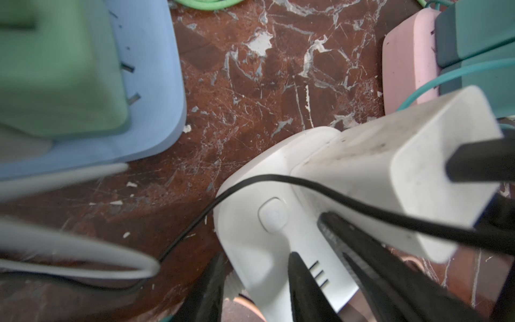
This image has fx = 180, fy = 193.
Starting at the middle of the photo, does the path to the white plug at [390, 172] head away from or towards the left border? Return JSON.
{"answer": "away from"}
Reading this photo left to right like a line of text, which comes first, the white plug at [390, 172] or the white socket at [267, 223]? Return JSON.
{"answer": "the white socket"}
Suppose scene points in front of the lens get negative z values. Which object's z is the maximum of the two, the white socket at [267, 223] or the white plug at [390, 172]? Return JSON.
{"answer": "the white plug"}
